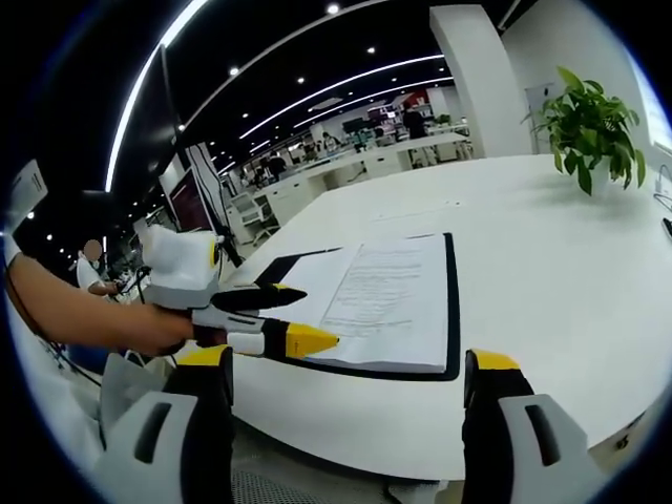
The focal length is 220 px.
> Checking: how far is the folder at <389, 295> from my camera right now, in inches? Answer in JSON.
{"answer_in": 12.9}
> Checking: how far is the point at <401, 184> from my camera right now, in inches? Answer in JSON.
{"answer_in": 35.0}
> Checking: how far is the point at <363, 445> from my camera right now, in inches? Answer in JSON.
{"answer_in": 6.2}
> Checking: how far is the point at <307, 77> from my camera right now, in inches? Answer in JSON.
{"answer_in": 140.5}
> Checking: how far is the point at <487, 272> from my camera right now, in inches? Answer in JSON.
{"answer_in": 11.6}
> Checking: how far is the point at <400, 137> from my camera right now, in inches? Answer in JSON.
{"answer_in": 165.2}
